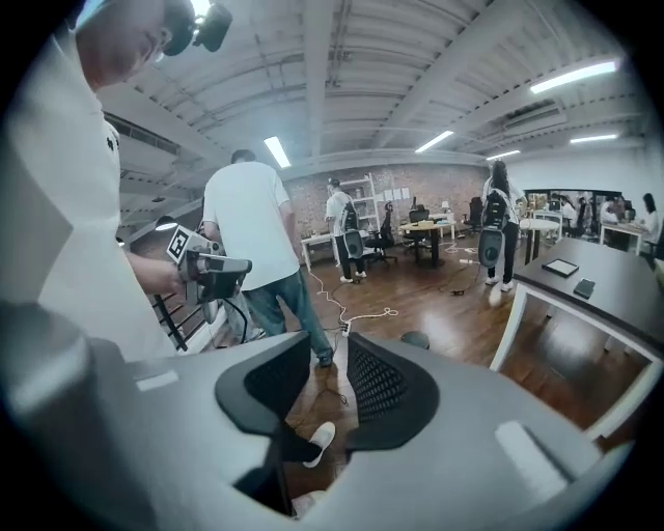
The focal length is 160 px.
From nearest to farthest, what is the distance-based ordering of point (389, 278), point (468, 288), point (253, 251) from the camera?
1. point (253, 251)
2. point (468, 288)
3. point (389, 278)

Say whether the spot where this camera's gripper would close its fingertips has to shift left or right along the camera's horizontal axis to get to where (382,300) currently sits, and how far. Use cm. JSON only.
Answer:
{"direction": "right", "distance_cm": 63.3}

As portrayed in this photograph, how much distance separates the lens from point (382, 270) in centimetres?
281.3

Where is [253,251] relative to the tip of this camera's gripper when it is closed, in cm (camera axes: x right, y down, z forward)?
(-37.1, -9.5, 61.4)

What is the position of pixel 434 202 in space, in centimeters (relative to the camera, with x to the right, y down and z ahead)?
(310.0, -172.5, 407.4)

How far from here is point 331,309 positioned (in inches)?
74.05

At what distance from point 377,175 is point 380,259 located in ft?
7.738

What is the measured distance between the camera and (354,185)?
3.425m

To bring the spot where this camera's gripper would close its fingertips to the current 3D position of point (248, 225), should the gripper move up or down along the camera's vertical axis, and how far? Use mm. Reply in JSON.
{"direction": "up", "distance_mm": 220}

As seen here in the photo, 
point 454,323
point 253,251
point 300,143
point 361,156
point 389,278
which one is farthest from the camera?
point 361,156

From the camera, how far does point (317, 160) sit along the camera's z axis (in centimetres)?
340.9

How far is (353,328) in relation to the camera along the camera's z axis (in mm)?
1459

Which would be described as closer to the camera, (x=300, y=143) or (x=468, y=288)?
(x=468, y=288)

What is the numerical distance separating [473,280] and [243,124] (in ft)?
13.672

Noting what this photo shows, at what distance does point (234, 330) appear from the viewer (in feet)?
4.815

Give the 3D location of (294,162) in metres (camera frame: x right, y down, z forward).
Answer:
(-0.869, -2.300, 3.294)

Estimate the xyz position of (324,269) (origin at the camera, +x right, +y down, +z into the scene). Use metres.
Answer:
(-0.161, 0.212, 3.635)

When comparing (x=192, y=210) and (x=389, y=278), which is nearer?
(x=389, y=278)

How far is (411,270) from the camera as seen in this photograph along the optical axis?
250.0cm

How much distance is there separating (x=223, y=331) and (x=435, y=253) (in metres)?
3.444

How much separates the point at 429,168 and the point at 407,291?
4263mm

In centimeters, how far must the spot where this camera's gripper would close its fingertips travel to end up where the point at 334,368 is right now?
122.1

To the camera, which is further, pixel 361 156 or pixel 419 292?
pixel 361 156

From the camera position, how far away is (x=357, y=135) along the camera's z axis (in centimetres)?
302.3

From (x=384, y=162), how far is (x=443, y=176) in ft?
6.912

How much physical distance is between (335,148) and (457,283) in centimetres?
396.7

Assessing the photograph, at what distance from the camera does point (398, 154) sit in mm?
3651
